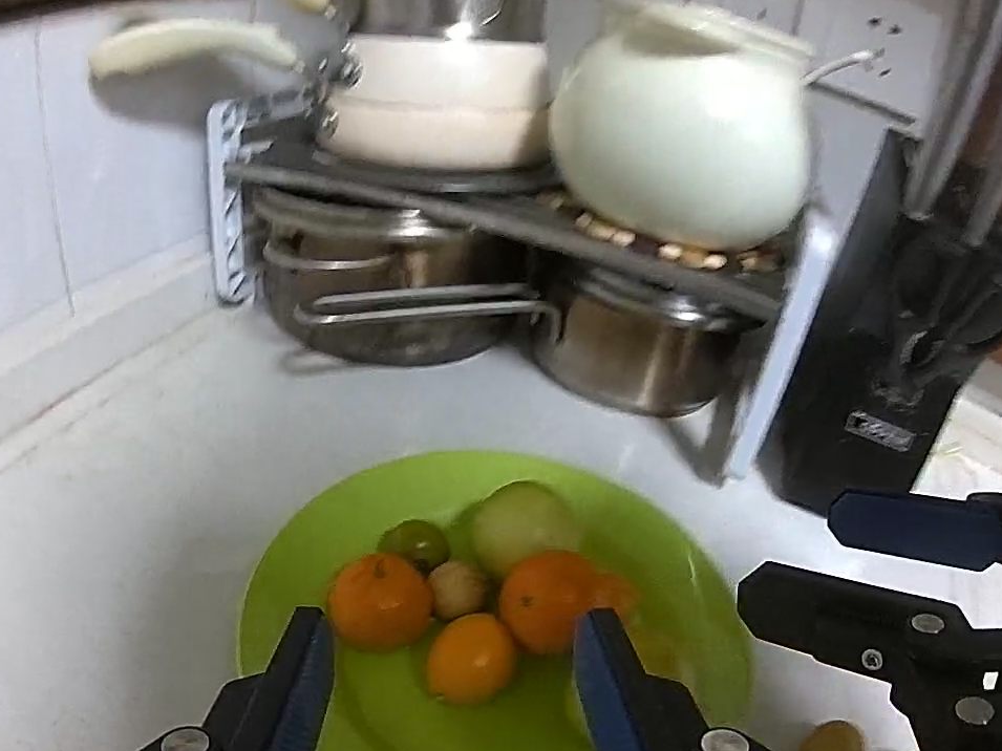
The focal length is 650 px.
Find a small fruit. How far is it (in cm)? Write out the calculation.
Position in the image: (377, 601)
Edge pixels: (357, 561), (400, 646)
Size in pixels = sqrt((400 - 357)**2 + (646 - 561)**2) = 95 px
Actual size ~ 3.8 cm
Depth = focal length * actual size / size in pixels = 650 * 3.8 / 95 = 26.0 cm
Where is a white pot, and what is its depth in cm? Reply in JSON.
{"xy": [680, 132], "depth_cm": 26.9}
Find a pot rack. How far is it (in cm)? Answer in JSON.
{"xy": [242, 128], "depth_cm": 39.9}
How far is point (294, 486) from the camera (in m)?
0.343
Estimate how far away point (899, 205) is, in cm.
24.3
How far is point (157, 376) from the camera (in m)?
0.411
